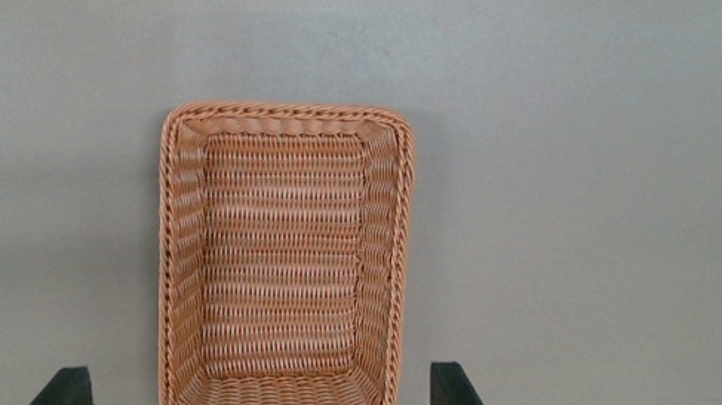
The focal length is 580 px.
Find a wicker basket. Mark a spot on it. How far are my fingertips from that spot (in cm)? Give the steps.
Where the fingertips would meet: at (262, 374), depth ≈ 16.4 cm
Wicker basket: at (288, 199), depth ≈ 61.7 cm
Forward = object depth - fingertip depth = 61.7 - 16.4 = 45.3 cm
Right of the fingertips ≈ -0.2 cm
Down from the fingertips ≈ -2.3 cm
Straight-line distance = sqrt(forward^2 + right^2 + down^2) = sqrt(45.3^2 + (-0.2)^2 + (-2.3)^2) = 45.4 cm
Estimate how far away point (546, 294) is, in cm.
64.7
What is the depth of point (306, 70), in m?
0.60
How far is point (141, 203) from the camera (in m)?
0.61
